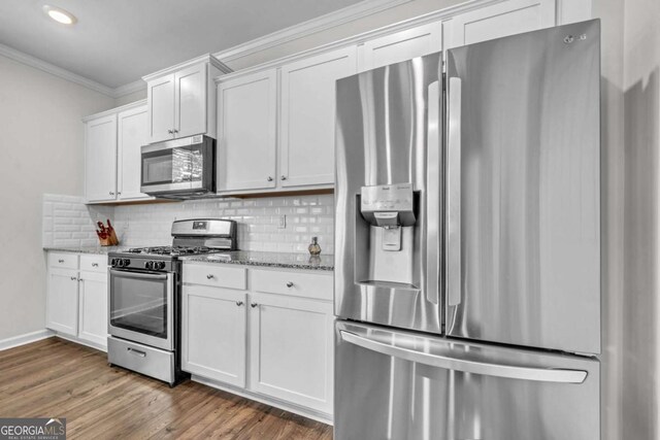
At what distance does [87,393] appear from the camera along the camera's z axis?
6.93ft

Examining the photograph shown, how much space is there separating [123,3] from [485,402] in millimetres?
3109

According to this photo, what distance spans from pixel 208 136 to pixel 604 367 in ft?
8.81

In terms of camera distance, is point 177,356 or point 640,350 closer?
point 640,350

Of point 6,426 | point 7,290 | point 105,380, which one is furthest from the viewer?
point 7,290

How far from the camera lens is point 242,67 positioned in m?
2.84

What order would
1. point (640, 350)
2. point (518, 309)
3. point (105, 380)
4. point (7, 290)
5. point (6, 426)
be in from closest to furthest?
point (518, 309) < point (640, 350) < point (6, 426) < point (105, 380) < point (7, 290)

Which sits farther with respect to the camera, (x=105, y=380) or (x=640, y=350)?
(x=105, y=380)

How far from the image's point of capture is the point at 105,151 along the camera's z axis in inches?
128

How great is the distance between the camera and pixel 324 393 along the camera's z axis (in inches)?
67.2

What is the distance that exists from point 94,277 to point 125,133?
1.40 meters

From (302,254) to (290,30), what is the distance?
1.79m

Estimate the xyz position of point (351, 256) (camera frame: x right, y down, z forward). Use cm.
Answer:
(8, 14, 126)

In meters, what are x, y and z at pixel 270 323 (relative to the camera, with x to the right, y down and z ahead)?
(-0.35, 0.60, 1.86)

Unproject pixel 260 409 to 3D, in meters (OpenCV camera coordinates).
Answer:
(-0.43, 1.16, 1.95)

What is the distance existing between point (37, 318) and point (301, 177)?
10.0 feet

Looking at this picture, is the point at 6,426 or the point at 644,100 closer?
the point at 644,100

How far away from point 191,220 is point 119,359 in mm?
1232

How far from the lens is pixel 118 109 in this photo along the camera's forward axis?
3.12 meters

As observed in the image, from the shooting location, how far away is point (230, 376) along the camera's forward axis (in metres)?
2.00

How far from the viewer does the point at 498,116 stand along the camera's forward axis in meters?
1.01

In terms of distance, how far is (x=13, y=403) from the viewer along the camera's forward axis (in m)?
1.98

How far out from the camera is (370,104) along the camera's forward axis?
122 cm
